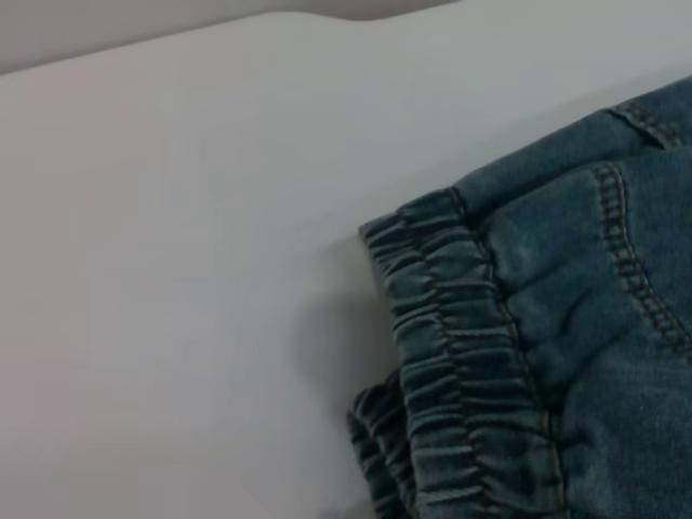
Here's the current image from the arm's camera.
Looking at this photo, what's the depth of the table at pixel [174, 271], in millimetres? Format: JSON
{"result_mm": 276}

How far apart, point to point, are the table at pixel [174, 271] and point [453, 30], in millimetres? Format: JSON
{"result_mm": 189}

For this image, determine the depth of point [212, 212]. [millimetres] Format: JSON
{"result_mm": 291}

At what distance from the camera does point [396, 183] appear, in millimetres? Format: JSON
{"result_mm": 295}

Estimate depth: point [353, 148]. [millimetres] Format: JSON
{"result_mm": 306}

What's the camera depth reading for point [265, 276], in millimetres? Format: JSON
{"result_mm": 273}

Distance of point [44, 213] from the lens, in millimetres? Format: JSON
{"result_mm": 296}

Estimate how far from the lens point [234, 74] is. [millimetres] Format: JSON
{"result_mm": 335}

